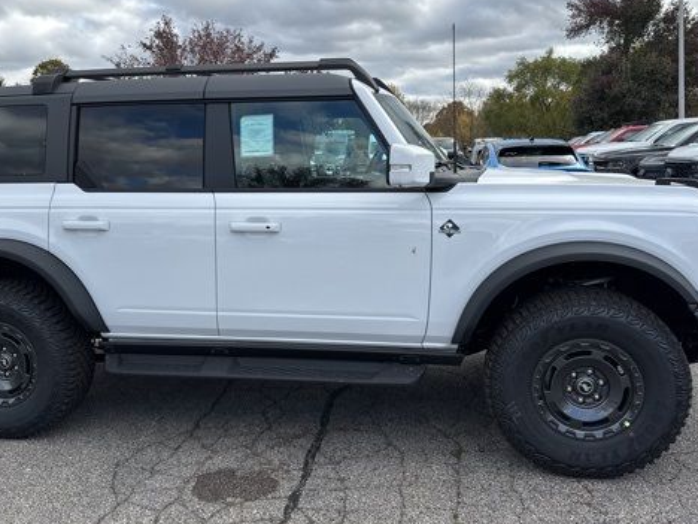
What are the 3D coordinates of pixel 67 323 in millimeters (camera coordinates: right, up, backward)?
(-1522, -331, -3692)

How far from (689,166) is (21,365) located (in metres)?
8.14

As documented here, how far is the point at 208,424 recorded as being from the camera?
3954mm

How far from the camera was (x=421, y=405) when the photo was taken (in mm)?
4190

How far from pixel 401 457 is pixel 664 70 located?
33622 millimetres

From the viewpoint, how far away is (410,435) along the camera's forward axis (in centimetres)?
379

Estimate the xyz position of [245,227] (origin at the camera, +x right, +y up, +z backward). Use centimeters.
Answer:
(-51, 17, -337)

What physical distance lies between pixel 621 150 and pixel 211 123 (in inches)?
493

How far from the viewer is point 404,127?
12.5 ft

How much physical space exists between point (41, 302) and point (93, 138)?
922 millimetres

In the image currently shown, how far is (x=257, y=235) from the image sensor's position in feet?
11.1

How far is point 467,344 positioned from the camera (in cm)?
350

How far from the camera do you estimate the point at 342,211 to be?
3.31m

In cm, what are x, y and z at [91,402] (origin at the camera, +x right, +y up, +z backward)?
(-161, -88, -429)

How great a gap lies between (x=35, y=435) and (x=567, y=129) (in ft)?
142

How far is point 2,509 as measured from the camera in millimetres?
3063

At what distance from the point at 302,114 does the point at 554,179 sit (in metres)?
1.33

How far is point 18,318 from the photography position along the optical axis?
11.8ft

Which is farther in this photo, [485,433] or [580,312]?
[485,433]
